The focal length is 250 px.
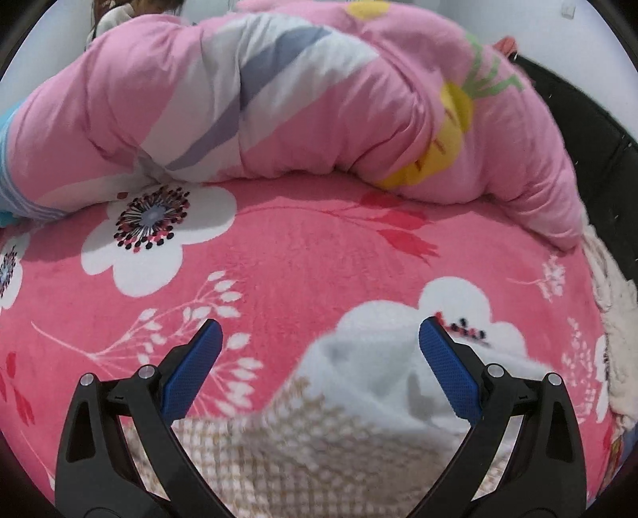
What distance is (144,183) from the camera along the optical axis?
290mm

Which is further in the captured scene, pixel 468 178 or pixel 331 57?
pixel 468 178

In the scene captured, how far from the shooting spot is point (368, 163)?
302mm

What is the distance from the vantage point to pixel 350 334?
21.8 cm

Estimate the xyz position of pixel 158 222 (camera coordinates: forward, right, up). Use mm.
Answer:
(278, -220, 42)

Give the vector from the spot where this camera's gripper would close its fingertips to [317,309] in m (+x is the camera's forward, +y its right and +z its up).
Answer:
(0.101, -0.003, -0.020)

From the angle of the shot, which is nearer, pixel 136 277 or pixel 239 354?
pixel 239 354

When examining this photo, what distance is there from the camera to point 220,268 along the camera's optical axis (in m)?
0.25

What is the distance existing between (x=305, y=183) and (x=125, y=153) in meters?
0.25

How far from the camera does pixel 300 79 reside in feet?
0.67

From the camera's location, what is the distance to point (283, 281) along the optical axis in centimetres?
24.6

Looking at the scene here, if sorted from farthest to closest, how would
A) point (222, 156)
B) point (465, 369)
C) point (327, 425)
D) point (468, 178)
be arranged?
point (468, 178)
point (222, 156)
point (327, 425)
point (465, 369)

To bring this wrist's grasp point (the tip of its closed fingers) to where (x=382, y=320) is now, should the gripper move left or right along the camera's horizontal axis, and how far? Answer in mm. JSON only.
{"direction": "right", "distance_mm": 61}

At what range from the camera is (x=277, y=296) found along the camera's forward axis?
0.23 meters

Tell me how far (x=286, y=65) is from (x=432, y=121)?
16.8 cm

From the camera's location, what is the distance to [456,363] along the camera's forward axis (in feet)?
0.24

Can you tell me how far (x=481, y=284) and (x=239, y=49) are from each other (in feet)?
1.30

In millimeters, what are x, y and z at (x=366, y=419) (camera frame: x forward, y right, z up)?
(106, 24, -88)

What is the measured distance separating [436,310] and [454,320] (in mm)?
26

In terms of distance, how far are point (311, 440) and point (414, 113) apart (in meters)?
0.30

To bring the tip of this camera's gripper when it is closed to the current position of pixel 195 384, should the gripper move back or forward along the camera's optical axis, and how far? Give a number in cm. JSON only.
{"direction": "back", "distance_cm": 5.4}

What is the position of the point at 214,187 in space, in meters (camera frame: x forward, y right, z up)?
(0.314, -0.150, 0.093)

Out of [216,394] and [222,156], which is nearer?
[216,394]

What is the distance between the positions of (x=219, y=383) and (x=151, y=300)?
0.12 metres

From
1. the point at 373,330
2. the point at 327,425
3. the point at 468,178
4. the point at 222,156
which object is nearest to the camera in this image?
the point at 327,425

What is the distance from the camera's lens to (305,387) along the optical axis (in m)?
0.11

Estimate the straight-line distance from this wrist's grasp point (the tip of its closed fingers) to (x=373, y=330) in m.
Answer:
0.11
